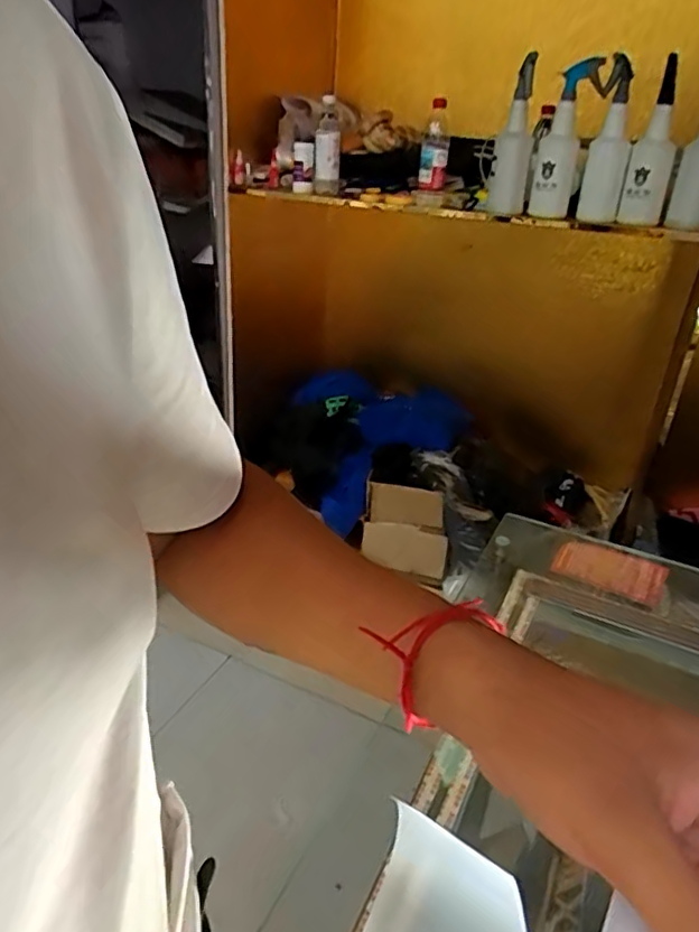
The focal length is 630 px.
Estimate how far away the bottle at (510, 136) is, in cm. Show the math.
Edge pixels: (527, 54), (503, 217)
Real size ≈ 38.4 cm
Apparent size = √((527 - 503)² + (217 - 54)²) = 165 px
Depth = focal length × real size / apparent size = 630 × 38.4 / 165 = 146.6 cm
